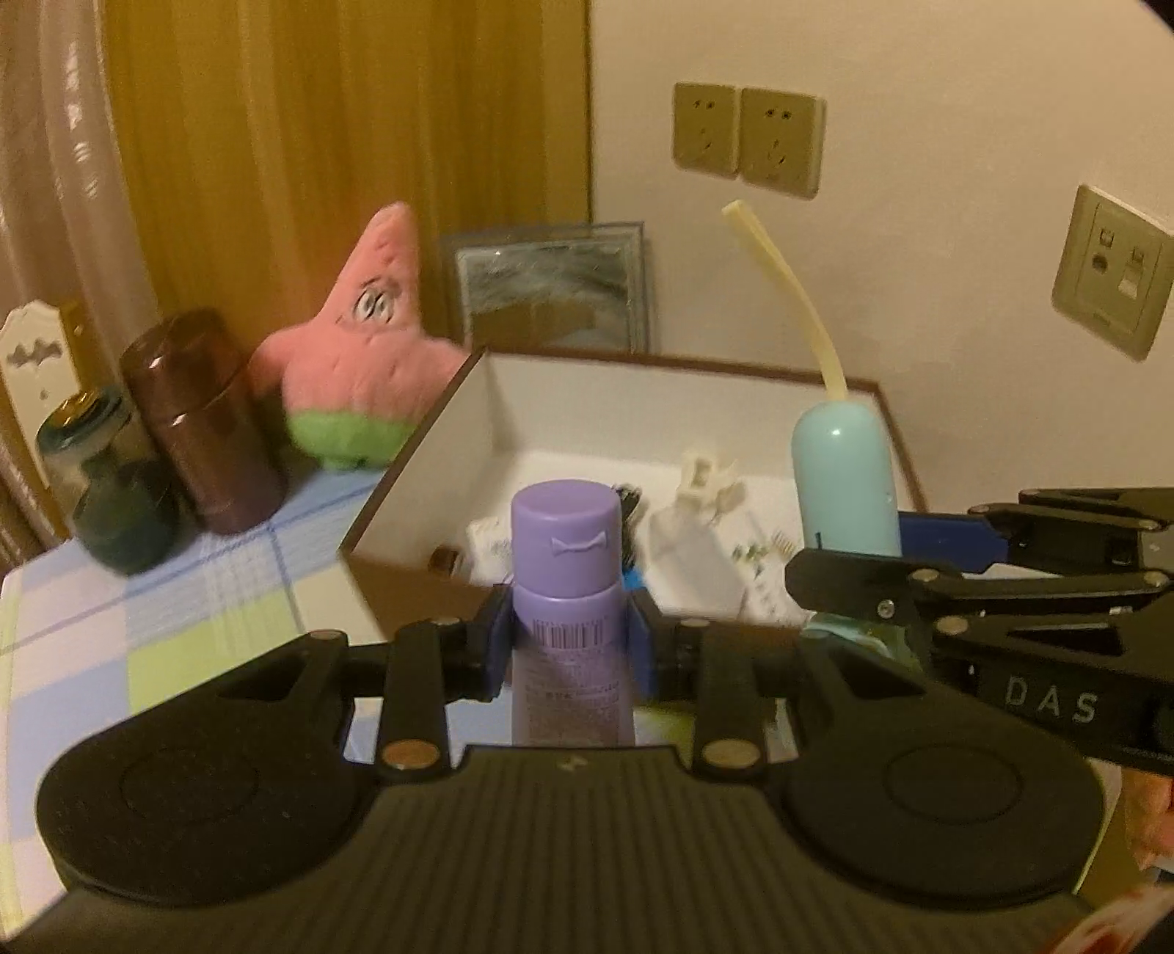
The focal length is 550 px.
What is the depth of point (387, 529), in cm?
33.1
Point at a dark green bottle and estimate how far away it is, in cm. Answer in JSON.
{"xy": [111, 485], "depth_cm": 36.7}
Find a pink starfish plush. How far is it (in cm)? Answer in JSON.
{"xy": [360, 372], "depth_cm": 43.4}
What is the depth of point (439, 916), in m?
0.04
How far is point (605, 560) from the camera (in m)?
0.13
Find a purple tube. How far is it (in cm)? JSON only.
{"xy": [572, 693], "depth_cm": 13.3}
